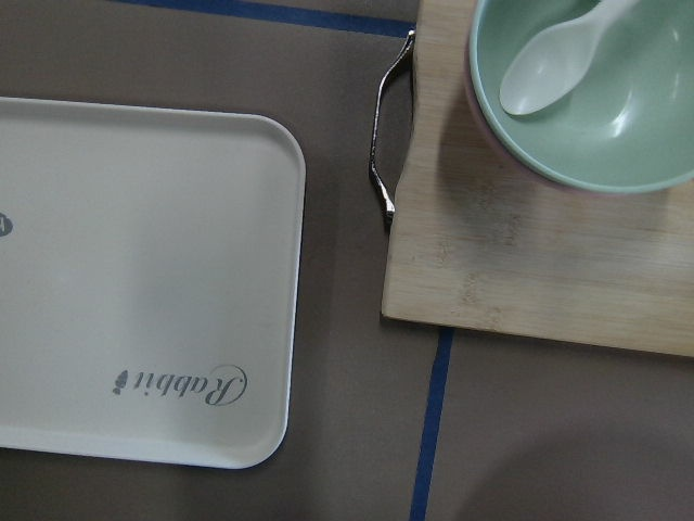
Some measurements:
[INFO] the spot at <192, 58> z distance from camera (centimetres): 31.1
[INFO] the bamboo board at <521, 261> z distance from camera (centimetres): 29.9
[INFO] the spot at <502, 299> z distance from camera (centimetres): 30.1
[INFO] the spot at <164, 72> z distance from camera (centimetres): 31.2
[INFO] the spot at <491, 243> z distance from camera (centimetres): 29.9
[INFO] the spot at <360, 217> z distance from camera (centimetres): 31.2
